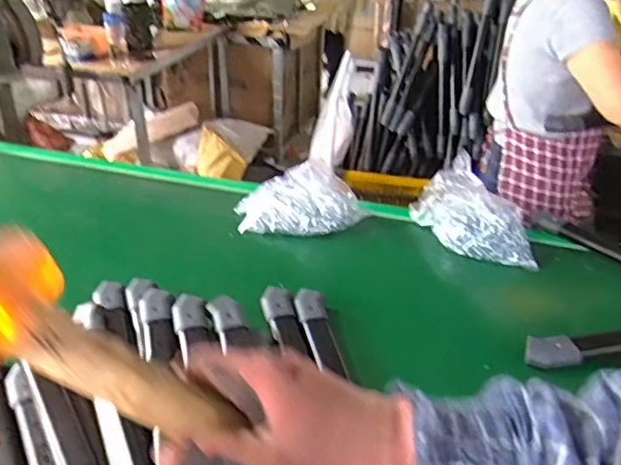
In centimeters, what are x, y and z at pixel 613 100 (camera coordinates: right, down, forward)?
(63.8, -27.9, 118.7)

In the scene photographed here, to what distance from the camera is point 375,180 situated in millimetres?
1969

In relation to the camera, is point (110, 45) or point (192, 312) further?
point (110, 45)

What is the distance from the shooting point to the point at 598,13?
1.177m

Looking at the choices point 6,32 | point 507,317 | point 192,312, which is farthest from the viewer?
point 6,32

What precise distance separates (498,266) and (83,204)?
107.3 centimetres

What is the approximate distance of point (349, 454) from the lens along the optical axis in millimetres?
281

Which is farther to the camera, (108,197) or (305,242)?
(108,197)

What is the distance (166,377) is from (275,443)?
68mm

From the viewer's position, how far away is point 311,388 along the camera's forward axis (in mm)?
300

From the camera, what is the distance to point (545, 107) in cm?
131.7

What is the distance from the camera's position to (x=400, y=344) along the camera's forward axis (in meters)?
1.306

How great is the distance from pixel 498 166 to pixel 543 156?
123 millimetres

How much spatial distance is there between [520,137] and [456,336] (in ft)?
1.681

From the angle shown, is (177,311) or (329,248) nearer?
(177,311)

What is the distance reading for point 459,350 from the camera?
1283mm

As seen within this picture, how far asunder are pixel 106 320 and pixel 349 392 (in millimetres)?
737

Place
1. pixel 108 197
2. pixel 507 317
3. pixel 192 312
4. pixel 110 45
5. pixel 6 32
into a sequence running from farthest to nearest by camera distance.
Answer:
pixel 110 45 → pixel 6 32 → pixel 108 197 → pixel 507 317 → pixel 192 312

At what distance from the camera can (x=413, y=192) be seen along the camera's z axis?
1973mm

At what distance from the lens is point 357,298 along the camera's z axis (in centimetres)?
128.3

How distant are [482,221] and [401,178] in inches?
31.99

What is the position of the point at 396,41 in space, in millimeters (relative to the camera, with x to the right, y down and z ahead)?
(296, -654, 1908)

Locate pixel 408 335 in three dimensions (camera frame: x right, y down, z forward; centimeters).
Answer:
(22.1, 23.2, 129.5)
